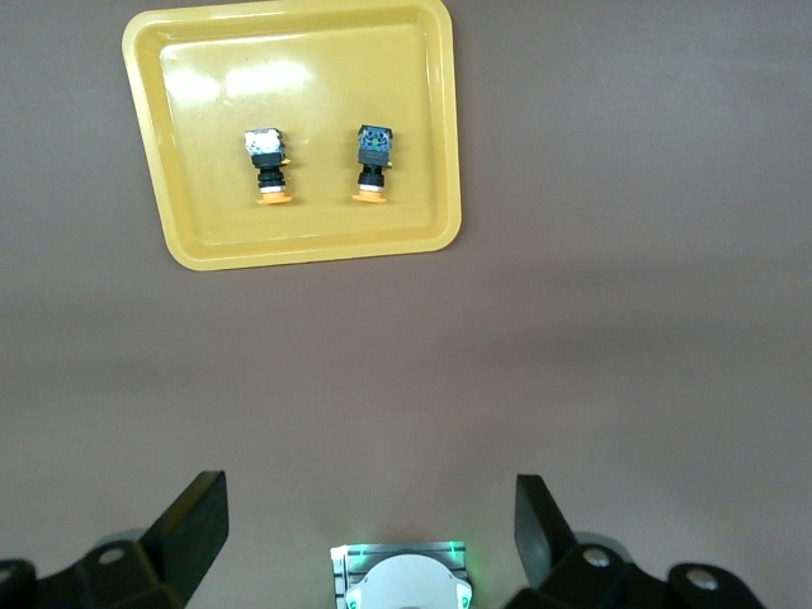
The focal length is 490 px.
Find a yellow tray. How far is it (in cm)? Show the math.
Location: (311, 249)
Edges: (143, 144), (457, 118)
Apparent size = √((457 - 143)² + (144 - 118)²) = 315 px
Physical size ≈ 33.7 cm
Distance = focal length × physical size / apparent size = 490 × 33.7 / 315 = 52.4 cm
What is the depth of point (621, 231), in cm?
58.8
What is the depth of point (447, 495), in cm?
69.0
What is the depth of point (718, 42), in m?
0.531
